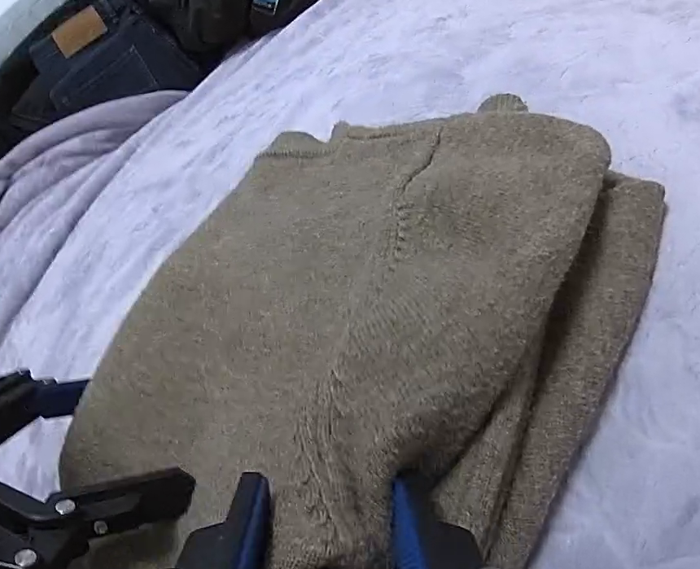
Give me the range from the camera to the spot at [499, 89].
~256 millimetres
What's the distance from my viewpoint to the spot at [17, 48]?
~714 millimetres
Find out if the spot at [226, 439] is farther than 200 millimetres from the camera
No
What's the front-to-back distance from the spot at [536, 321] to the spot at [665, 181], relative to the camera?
~40 millimetres
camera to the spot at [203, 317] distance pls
~195 millimetres
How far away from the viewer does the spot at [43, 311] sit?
~511 millimetres
